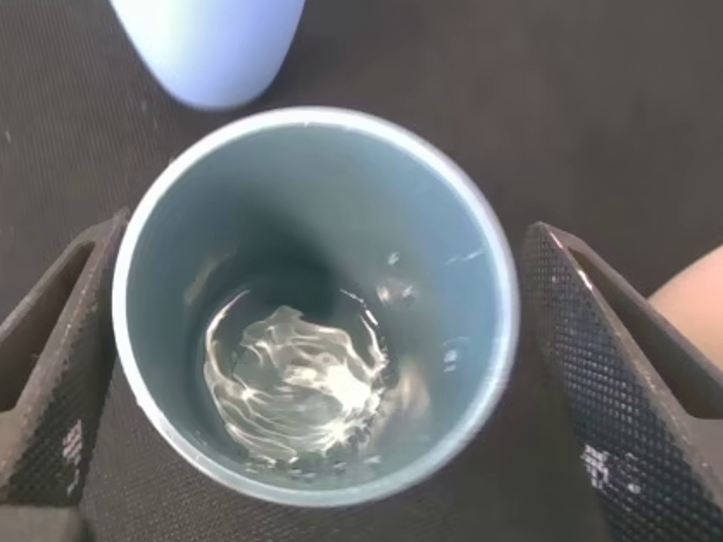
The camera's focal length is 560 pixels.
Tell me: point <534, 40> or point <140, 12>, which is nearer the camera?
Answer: point <140, 12>
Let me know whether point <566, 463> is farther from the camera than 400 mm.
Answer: no
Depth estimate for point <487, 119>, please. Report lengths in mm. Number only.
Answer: 242
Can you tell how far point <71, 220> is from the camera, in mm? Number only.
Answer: 195
